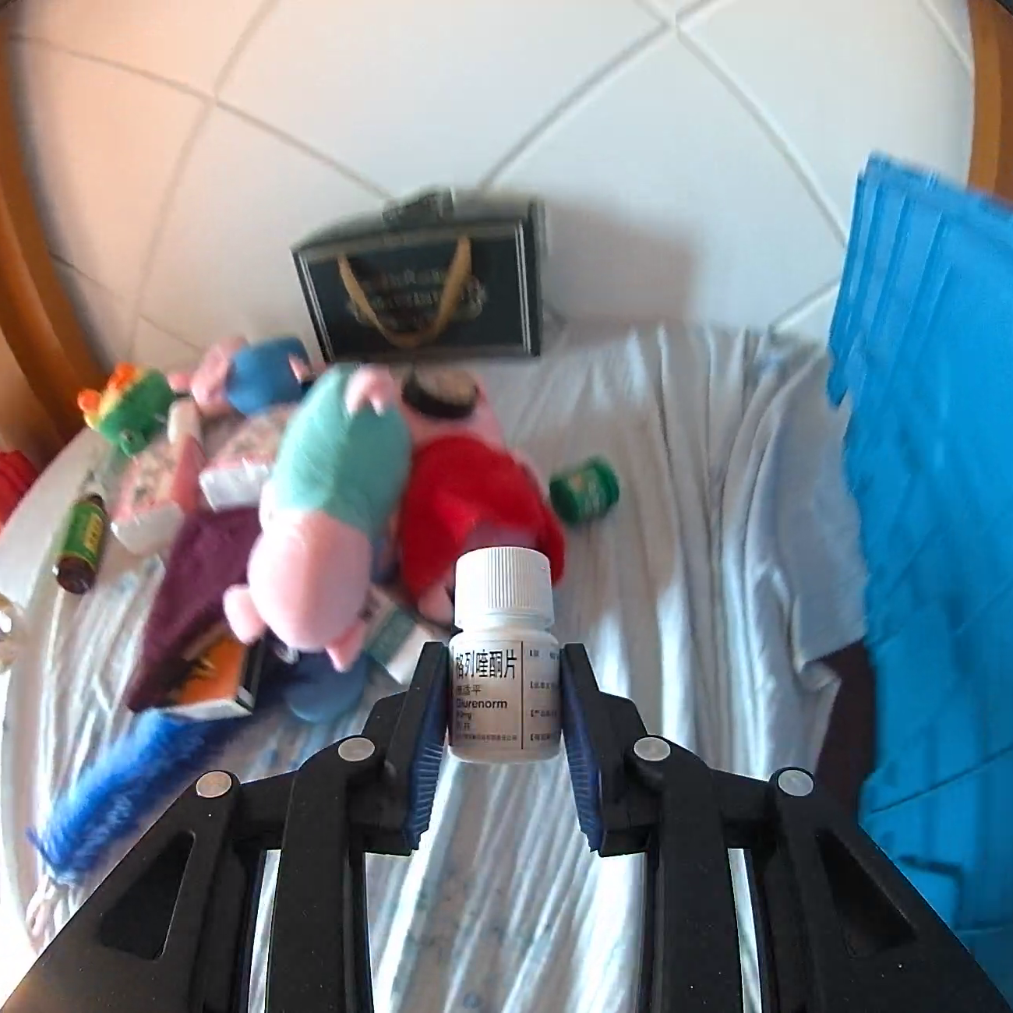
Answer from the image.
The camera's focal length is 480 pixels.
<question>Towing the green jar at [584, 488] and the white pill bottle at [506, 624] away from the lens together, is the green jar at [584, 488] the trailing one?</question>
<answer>no</answer>
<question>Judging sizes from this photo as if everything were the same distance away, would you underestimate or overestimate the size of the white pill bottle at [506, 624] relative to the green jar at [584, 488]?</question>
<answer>overestimate</answer>
